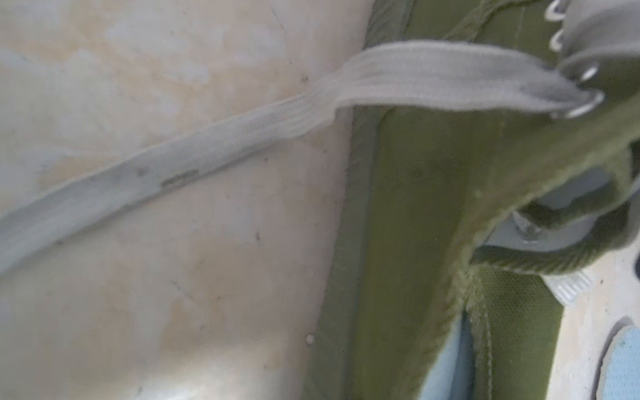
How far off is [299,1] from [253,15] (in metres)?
0.02

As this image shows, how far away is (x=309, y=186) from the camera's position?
0.12 m

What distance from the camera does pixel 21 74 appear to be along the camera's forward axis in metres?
0.09

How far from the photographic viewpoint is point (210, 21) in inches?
4.25

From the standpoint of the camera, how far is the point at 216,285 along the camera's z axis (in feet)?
0.38

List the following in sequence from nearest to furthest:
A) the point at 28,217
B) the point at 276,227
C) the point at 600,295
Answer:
the point at 28,217, the point at 276,227, the point at 600,295

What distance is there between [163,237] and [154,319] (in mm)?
21

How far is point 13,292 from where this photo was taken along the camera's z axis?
94mm

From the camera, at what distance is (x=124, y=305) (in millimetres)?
104

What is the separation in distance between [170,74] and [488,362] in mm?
141

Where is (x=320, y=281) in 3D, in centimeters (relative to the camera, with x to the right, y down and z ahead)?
(0.1, 2.6, 13.0)

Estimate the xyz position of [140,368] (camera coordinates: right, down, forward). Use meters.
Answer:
(-0.048, 0.043, 0.107)

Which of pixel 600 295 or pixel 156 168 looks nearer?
pixel 156 168

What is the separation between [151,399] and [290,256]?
52 mm

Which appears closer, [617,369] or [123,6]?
[123,6]

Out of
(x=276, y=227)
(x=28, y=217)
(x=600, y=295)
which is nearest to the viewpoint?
(x=28, y=217)

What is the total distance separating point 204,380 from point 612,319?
0.830 feet

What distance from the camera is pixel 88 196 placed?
9.9 centimetres

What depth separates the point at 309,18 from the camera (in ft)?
0.40

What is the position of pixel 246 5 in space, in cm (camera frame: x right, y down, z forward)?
(-2.1, -5.3, 11.2)

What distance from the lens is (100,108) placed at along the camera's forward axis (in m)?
0.10

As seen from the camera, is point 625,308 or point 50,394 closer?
point 50,394
